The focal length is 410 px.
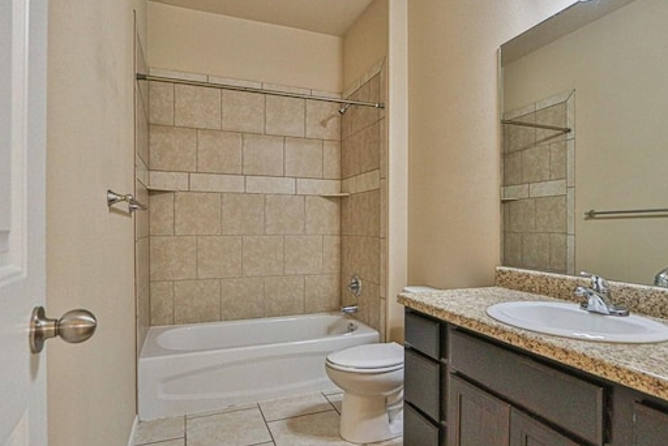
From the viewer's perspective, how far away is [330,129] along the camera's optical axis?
11.4 ft

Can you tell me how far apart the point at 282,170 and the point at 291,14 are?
1.18m

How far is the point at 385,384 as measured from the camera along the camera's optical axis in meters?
1.99

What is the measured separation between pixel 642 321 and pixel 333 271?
250cm

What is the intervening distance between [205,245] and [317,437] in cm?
167

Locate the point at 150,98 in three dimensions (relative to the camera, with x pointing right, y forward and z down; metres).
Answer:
(-1.30, 3.02, -0.89)

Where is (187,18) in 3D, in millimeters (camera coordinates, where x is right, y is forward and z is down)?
(-1086, 3132, -1524)

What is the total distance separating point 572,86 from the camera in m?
1.59

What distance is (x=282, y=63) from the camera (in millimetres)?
3377

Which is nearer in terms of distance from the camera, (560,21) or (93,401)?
(93,401)

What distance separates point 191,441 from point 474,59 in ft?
7.95

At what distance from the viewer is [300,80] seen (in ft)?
11.2

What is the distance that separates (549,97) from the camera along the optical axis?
1.68 m

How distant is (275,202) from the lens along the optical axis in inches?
132

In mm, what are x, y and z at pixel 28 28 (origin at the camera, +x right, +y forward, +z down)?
(-392, 555, -252)

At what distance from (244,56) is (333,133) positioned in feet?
3.00

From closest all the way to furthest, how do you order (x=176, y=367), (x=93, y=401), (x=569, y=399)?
(x=569, y=399)
(x=93, y=401)
(x=176, y=367)

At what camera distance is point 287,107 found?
133 inches

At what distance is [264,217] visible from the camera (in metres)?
3.33

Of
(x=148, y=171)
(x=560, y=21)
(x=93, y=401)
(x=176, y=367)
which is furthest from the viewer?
(x=148, y=171)

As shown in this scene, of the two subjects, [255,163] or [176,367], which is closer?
[176,367]

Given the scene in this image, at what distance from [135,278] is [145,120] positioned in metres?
1.18

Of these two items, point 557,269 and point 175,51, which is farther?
point 175,51
